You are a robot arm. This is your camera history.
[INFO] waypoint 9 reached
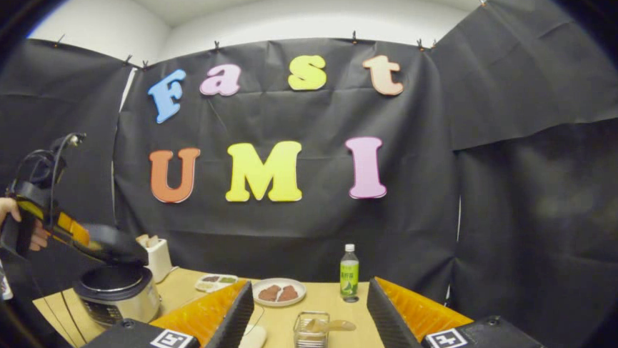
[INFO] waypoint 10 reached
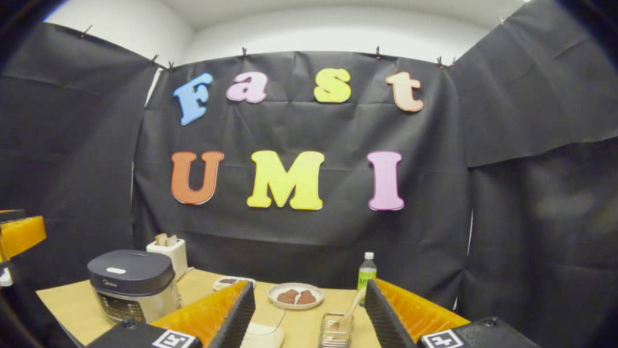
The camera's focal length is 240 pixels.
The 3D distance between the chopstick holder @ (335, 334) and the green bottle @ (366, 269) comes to 34 cm.
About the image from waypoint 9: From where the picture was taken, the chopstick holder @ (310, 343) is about 37 cm away.
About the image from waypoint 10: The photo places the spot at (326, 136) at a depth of 111 cm.
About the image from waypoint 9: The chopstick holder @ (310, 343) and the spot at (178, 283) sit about 65 cm from each other.
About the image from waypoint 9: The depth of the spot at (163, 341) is 5 cm.
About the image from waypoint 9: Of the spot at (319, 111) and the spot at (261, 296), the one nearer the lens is the spot at (261, 296).
